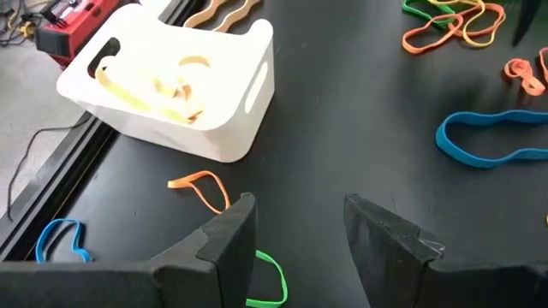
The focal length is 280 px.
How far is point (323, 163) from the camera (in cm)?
28.7
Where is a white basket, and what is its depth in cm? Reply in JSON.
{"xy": [221, 136], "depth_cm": 24.3}
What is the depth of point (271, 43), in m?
0.272
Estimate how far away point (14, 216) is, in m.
0.293
